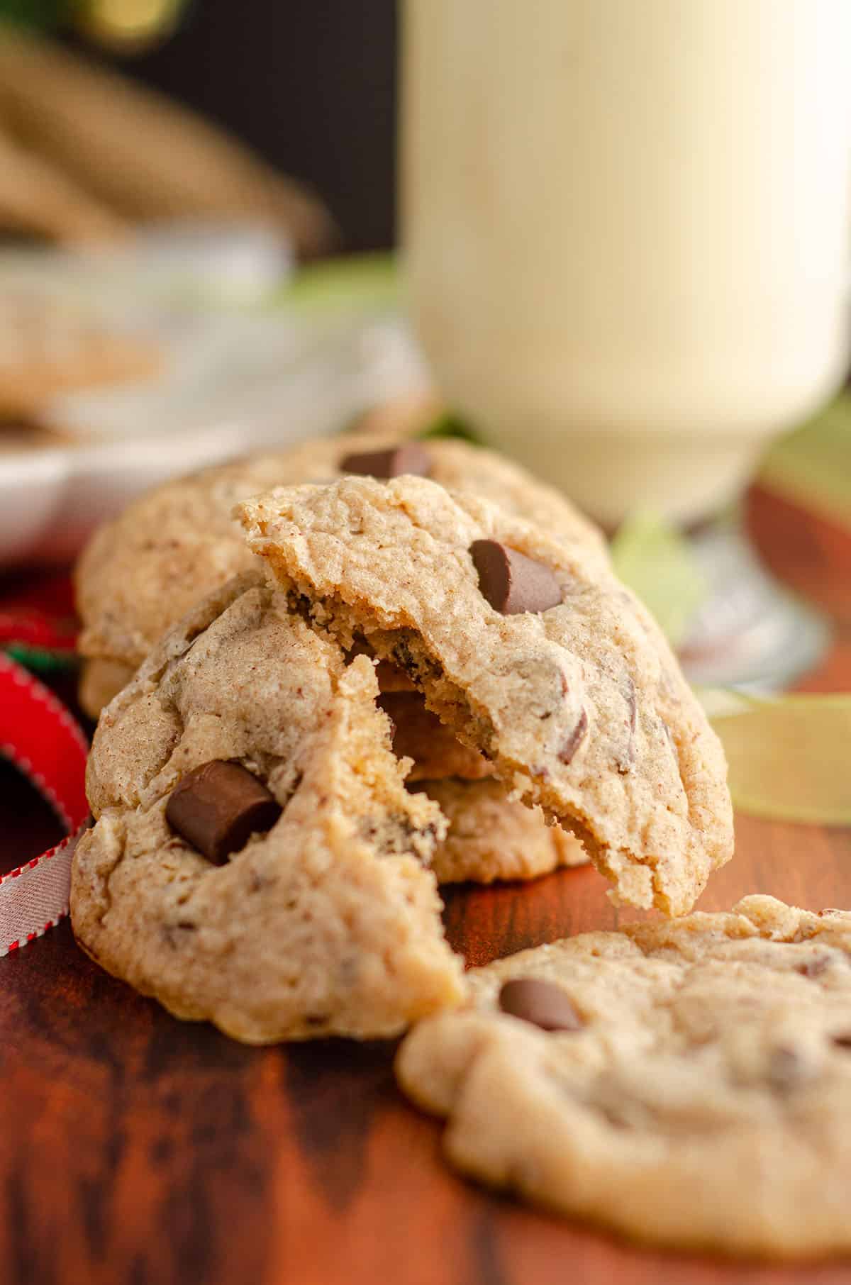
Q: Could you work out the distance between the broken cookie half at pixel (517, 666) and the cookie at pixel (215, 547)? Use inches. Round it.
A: 2 inches
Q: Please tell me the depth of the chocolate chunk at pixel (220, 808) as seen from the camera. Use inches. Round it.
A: 8 inches
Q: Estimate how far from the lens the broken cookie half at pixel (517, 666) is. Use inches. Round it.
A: 8 inches
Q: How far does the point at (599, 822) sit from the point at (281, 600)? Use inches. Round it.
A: 2 inches
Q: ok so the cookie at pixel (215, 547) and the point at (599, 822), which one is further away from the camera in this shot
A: the cookie at pixel (215, 547)
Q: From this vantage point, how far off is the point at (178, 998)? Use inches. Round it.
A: 8 inches
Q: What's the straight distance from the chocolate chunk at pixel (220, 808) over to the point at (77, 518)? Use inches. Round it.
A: 5 inches
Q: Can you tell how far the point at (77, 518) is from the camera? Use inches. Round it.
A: 13 inches
